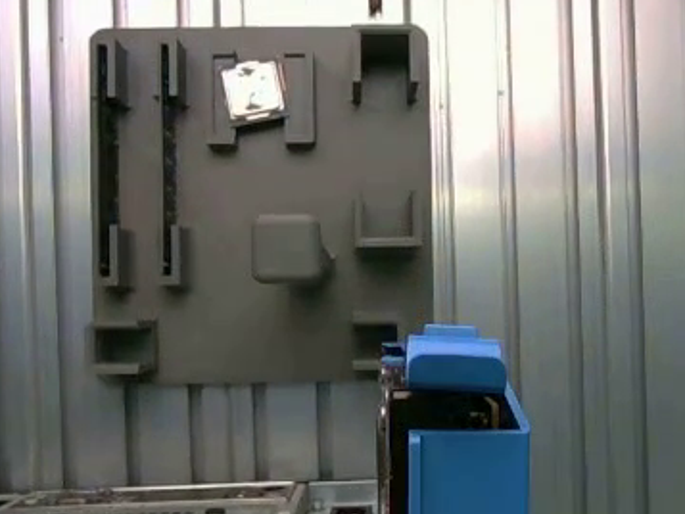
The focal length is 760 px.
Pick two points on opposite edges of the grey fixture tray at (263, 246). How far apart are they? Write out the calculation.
True size ≈ 21.5 cm
Edges: (256, 29), (261, 380)
Size in pixels = √((261 - 256)² + (380 - 29)²) = 351 px
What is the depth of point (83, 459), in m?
0.470
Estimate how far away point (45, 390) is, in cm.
46.9
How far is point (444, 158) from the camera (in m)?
0.477
